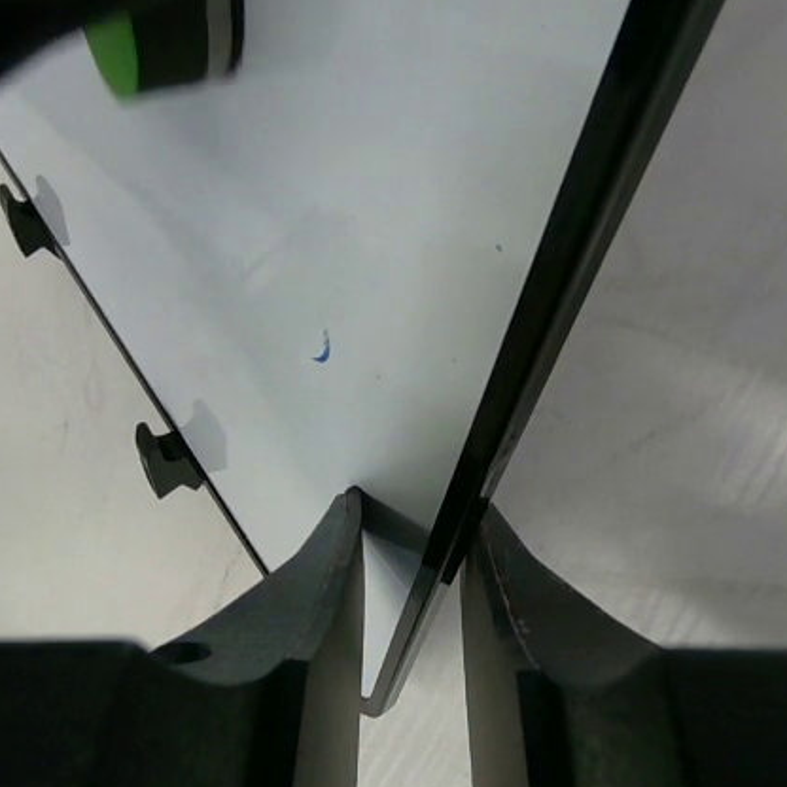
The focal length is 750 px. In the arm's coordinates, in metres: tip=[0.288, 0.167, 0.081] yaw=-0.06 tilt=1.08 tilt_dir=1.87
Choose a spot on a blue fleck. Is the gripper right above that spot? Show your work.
Blue fleck: pixel (322, 352)
Where the gripper would land: (419, 525)
Offset right in the image ≈ -0.022 m
Offset up in the image ≈ 0.037 m
Image right, in the arm's axes = (cos(yaw), sin(yaw)) = (cos(-0.06), sin(-0.06)) = (0.998, -0.060)
Image up, in the arm's axes = (-sin(yaw), cos(yaw)) = (0.060, 0.998)
Move = offset right × image right + offset up × image up = -0.022 × (0.998, -0.060) + 0.037 × (0.060, 0.998) = (-0.020, 0.038) m
Goal = tip + move = (0.288, 0.167) + (-0.020, 0.038) = (0.268, 0.205) m
Length of the move = √((-0.020)² + 0.038²) = 0.043 m
Lined up (within 0.02 m)? 0.043 ≥ 0.02, so no
